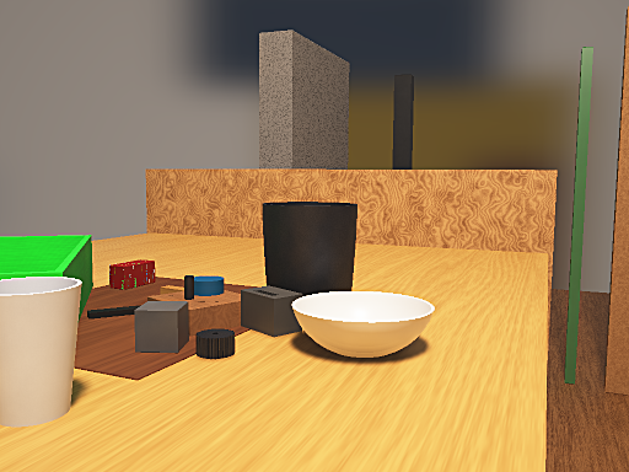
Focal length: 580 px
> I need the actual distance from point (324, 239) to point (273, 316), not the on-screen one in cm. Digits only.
11.1
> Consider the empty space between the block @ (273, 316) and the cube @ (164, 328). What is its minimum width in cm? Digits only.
7.6
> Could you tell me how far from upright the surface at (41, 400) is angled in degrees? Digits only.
7
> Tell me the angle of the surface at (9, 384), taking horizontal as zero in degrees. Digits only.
83
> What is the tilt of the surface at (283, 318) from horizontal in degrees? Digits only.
90
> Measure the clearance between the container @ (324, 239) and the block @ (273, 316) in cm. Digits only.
0.9
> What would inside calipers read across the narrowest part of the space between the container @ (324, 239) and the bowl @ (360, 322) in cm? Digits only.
3.1
